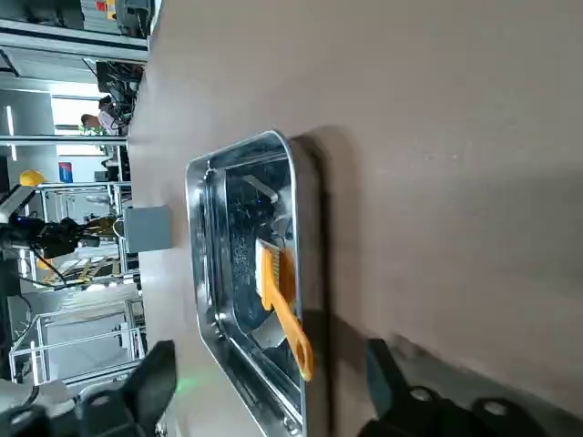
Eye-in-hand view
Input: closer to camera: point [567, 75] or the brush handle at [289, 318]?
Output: Point [567, 75] is nearer.
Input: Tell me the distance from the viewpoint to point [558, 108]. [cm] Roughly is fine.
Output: Roughly 9 centimeters.
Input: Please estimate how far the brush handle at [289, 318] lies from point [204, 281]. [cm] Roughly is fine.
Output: I'd say 25 centimeters.
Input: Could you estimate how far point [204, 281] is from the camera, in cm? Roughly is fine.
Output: The depth is 41 centimeters.
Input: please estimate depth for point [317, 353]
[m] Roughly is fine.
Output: Roughly 0.19 meters.
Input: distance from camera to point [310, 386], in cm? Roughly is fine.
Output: The camera is 19 centimeters from point [310, 386].
